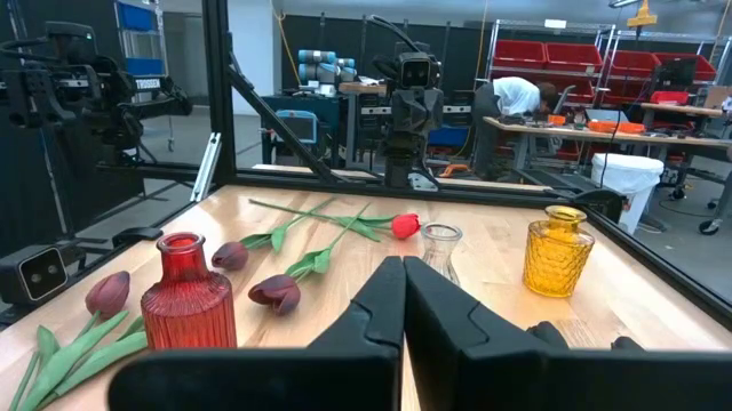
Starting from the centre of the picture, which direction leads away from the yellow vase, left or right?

left

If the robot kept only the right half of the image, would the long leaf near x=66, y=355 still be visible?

no

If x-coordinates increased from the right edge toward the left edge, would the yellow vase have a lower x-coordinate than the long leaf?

yes

